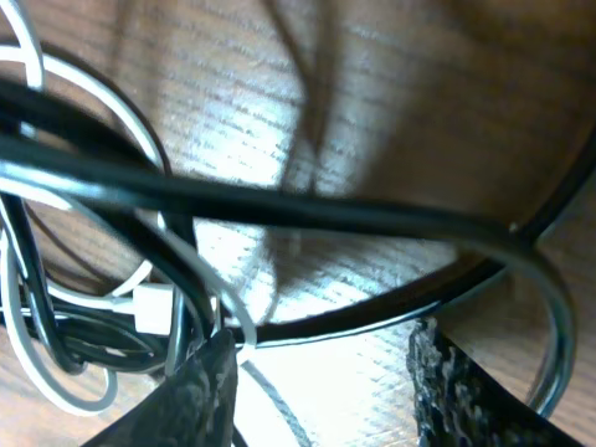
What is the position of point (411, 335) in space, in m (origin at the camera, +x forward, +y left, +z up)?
(0.094, -0.027, -0.026)

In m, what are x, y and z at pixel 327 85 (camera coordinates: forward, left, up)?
(0.079, -0.006, 0.027)

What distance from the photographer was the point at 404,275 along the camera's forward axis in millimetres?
90

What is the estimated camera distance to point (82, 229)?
11.9cm

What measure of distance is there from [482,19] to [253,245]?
0.221 ft

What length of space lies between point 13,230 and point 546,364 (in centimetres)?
14.1

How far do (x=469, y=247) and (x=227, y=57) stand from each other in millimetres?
63

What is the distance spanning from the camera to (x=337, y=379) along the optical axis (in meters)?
0.111

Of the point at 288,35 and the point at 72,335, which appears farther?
the point at 72,335

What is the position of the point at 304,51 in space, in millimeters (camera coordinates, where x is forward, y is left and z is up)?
(77, -1, 33)

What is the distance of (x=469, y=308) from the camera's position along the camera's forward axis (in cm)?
8.9

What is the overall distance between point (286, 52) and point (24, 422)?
207mm

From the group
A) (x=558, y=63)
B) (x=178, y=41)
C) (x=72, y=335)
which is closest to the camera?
(x=558, y=63)

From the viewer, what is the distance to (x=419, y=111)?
2.95 inches

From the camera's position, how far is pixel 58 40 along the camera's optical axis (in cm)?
9.5

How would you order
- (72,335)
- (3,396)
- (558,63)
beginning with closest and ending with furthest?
(558,63) < (72,335) < (3,396)

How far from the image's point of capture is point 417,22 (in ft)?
0.226

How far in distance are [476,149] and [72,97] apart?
0.095m

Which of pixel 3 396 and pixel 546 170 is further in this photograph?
pixel 3 396

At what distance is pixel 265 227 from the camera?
0.098 meters

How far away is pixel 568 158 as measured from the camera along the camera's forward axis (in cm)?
7.0

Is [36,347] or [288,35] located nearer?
[288,35]
